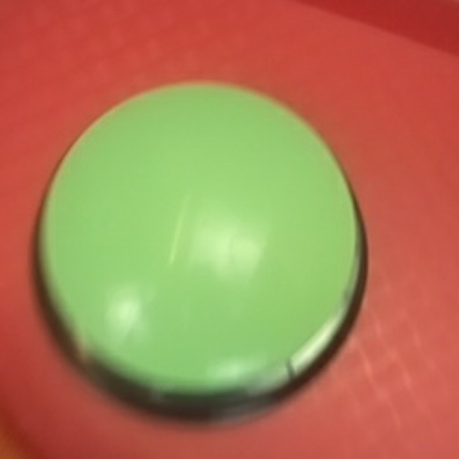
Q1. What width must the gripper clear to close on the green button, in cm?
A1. 7.4

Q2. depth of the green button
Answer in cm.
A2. 13.6

